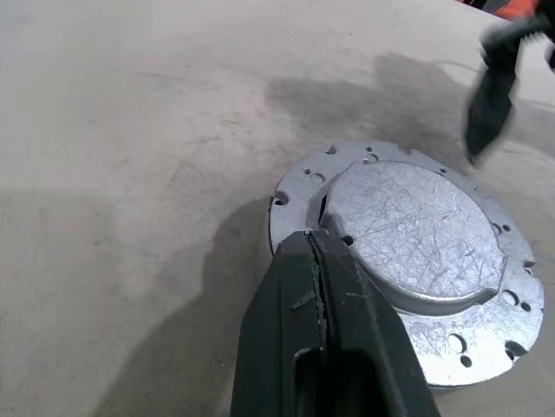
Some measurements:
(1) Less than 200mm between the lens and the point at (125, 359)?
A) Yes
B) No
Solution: A
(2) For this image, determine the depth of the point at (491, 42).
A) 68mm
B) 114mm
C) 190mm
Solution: C
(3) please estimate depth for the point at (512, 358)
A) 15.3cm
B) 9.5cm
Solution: B
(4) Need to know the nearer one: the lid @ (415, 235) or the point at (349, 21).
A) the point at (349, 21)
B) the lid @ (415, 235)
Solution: B
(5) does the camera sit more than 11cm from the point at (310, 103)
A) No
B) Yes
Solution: B
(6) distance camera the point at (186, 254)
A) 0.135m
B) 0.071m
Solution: A
